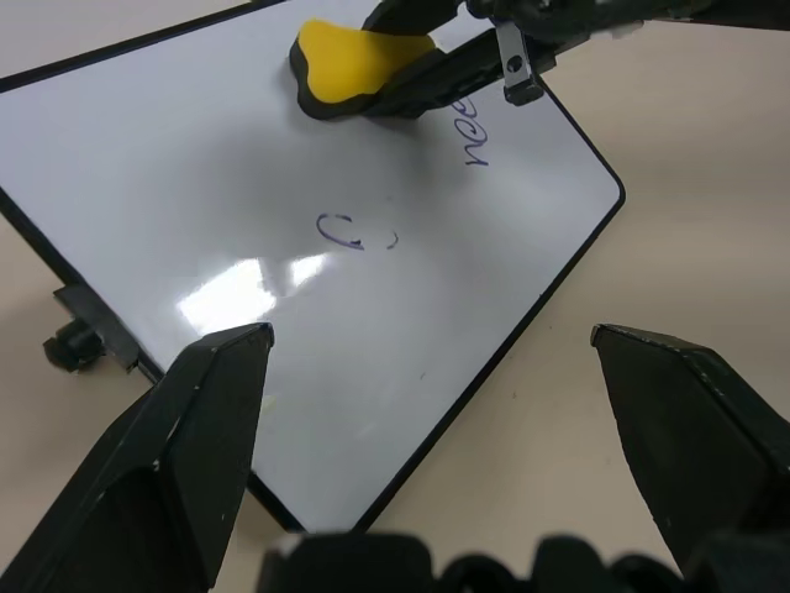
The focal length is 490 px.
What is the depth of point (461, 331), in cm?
21.7
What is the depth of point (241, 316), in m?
0.171
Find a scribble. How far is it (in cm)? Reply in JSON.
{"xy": [474, 135], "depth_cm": 26.1}
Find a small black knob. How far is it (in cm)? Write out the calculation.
Position in the image: (68, 347)
Edges: (53, 364), (95, 331)
Size in the image = √((95 − 53)² + (364 − 331)²) = 53 px
Physical size ≈ 1.5 cm
Distance from the camera = focal length × physical size / size in the image = 490 × 1.5 / 53 = 13.9 cm
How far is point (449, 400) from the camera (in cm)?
20.4
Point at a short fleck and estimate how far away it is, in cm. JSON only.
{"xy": [396, 240], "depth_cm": 21.6}
